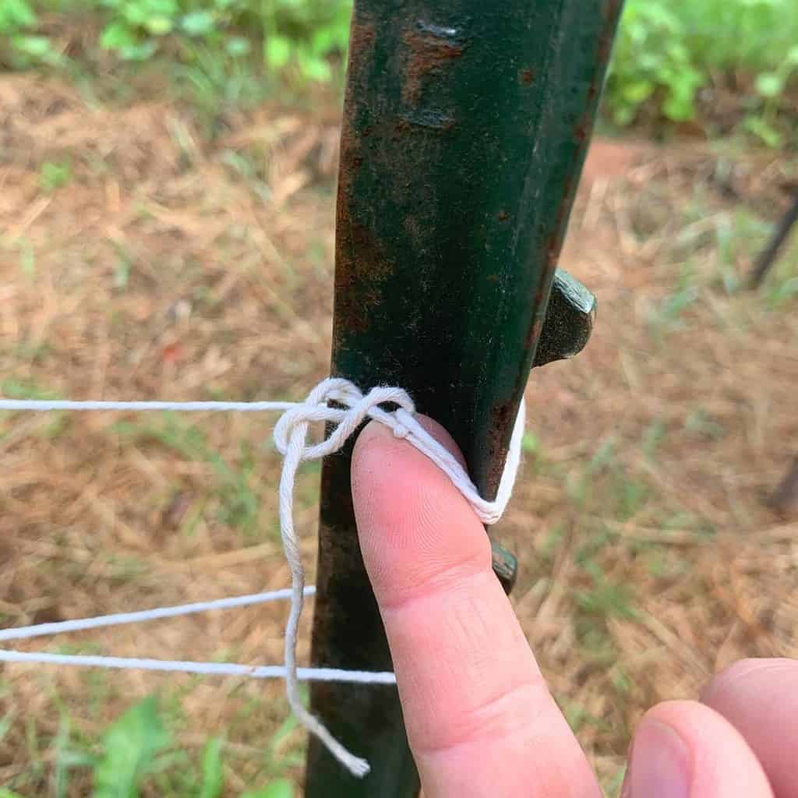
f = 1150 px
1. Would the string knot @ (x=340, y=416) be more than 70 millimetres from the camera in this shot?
yes
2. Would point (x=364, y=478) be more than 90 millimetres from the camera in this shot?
yes
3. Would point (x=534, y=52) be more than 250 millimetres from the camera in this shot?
no
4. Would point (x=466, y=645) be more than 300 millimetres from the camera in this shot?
no
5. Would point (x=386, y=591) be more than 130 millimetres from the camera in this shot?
yes
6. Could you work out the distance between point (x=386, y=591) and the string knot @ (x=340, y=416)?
2.7 centimetres
